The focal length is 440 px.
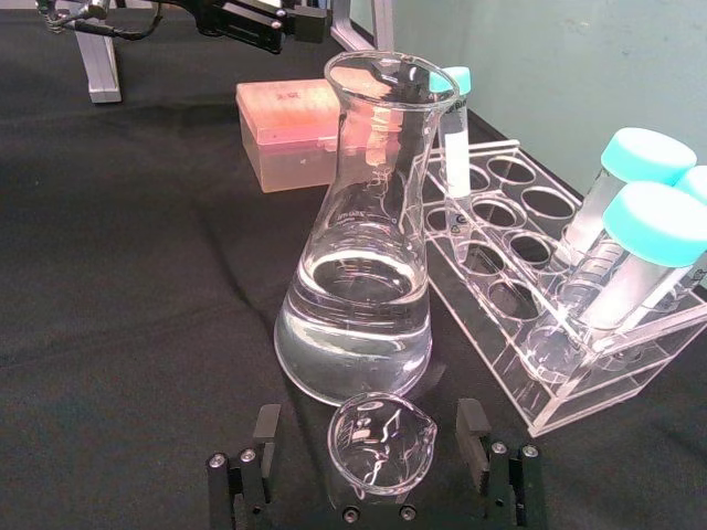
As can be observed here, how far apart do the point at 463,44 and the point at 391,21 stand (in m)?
0.583

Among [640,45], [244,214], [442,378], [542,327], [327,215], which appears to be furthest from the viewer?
[640,45]

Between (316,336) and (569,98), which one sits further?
(569,98)

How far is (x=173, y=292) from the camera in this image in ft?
0.853

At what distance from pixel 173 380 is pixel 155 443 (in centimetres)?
3.2

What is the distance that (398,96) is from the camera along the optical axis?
0.511ft

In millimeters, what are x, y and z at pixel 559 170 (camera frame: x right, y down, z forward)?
(404, -187, 841)

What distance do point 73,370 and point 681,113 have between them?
0.788 metres

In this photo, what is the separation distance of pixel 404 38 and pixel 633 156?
3.864 feet

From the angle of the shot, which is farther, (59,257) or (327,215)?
(59,257)

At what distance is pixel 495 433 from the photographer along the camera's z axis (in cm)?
21.7

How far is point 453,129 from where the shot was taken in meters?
0.240

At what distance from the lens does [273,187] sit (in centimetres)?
34.1

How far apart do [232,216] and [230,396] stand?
0.144 metres

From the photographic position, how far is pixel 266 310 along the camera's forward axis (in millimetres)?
257

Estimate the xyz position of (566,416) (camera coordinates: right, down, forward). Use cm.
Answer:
(10.9, 7.7, 22.0)

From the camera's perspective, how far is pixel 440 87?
14.7 cm

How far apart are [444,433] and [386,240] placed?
0.346ft

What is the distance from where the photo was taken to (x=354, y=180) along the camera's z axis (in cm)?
15.9

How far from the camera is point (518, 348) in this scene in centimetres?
22.1

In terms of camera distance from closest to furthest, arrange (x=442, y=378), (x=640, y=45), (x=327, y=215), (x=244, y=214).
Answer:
1. (x=327, y=215)
2. (x=442, y=378)
3. (x=244, y=214)
4. (x=640, y=45)

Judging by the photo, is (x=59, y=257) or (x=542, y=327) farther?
(x=59, y=257)

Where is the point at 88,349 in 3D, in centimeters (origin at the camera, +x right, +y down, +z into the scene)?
(-13.8, 4.4, 22.7)
